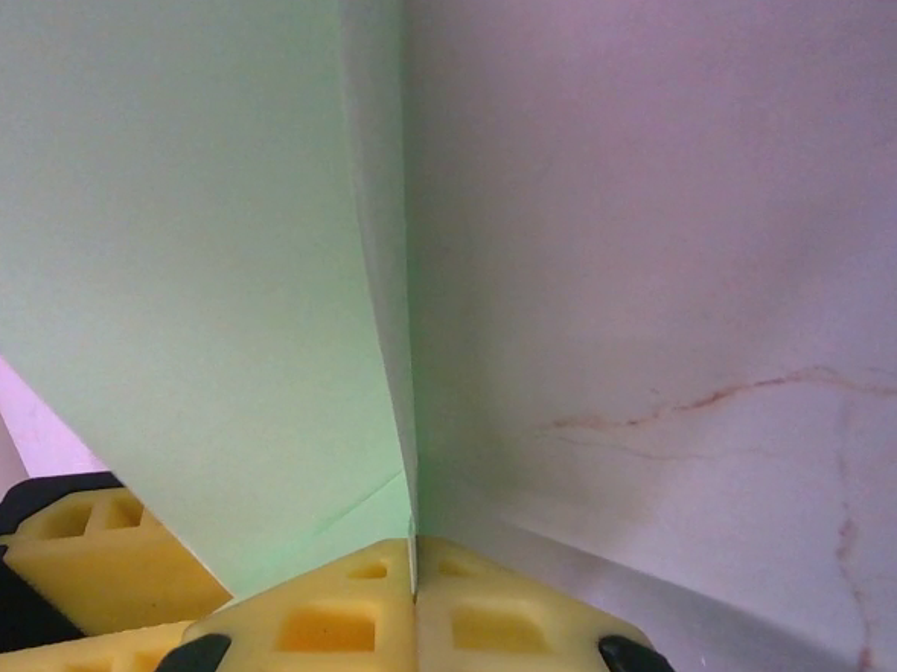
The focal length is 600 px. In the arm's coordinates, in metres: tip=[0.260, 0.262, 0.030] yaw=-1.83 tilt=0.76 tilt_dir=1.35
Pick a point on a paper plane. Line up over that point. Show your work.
Paper plane: pixel (151, 218)
Spot straight below the gripper: (489, 509)
Gap right in the image ≈ -0.046 m
Gap up in the image ≈ 0.050 m
Image right, in the arm's axes = (cos(yaw), sin(yaw)) = (cos(-1.83), sin(-1.83)) = (-0.256, -0.967)
Image up, in the arm's axes = (-sin(yaw), cos(yaw)) = (0.967, -0.256)
Move = gap right × image right + gap up × image up = -0.046 × (-0.256, -0.967) + 0.050 × (0.967, -0.256) = (0.060, 0.032) m
New position = tip + move = (0.260, 0.262) + (0.060, 0.032) = (0.320, 0.294) m
Length of the move = √(0.060² + 0.032²) = 0.068 m
Lined up to begin with (within 0.02 m)? 0.068 ≥ 0.02, so no
